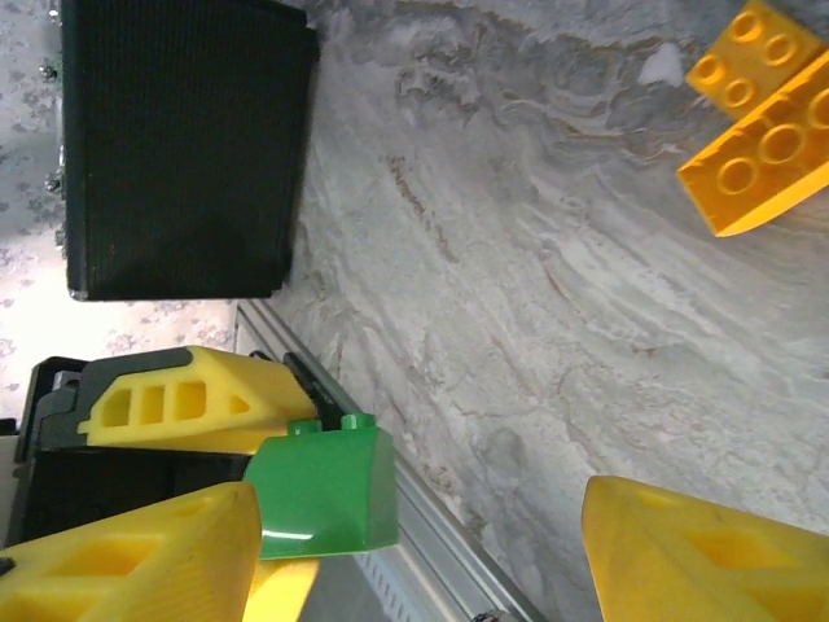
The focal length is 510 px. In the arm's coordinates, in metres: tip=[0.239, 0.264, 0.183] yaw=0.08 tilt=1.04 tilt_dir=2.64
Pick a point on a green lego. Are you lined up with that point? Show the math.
Green lego: pixel (325, 493)
Going straight down, the gripper lands at: (785, 412)
Offset right in the picture ≈ -0.027 m
Offset up in the picture ≈ -0.004 m
Picture right, in the arm's axes = (cos(yaw), sin(yaw)) = (cos(0.08), sin(0.08)) = (0.997, 0.080)
Picture up, in the arm's axes = (-sin(yaw), cos(yaw)) = (-0.080, 0.997)
Move = offset right · picture right + offset up · picture up = -0.027 · (0.997, 0.080) + (-0.004) · (-0.080, 0.997) = (-0.027, -0.006) m
New position = tip + move = (0.239, 0.264) + (-0.027, -0.006) = (0.212, 0.258) m
Length of the move = √((-0.027)² + (-0.006)²) = 0.028 m
Lined up (within 0.02 m)? 0.028 ≥ 0.02, so no
